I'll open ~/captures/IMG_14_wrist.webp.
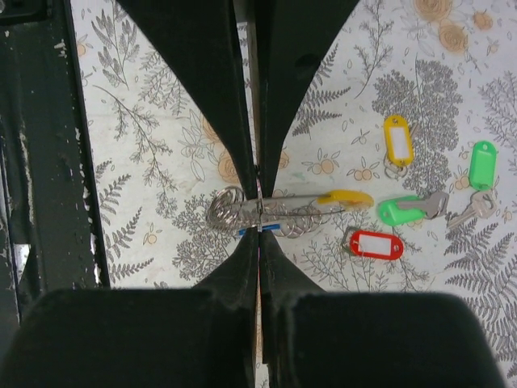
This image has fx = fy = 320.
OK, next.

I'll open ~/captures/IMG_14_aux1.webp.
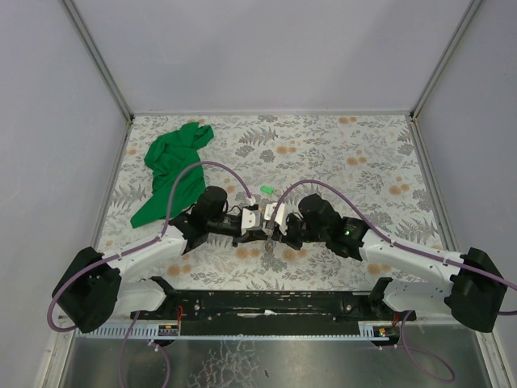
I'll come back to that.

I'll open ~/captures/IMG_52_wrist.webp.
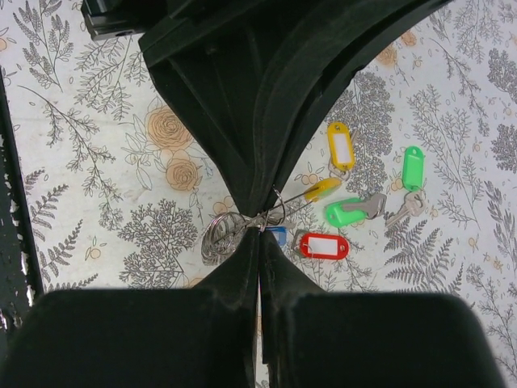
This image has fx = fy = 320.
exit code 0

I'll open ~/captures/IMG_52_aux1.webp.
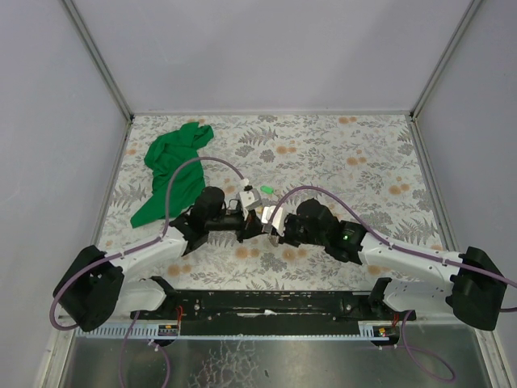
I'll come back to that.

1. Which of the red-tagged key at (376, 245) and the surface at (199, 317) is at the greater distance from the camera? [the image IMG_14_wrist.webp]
the red-tagged key at (376, 245)
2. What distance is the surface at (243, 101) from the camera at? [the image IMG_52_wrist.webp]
around 10.8 cm
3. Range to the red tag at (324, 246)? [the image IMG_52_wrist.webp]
around 28.5 cm
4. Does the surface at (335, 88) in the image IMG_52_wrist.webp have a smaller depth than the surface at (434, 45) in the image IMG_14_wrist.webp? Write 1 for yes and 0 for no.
1
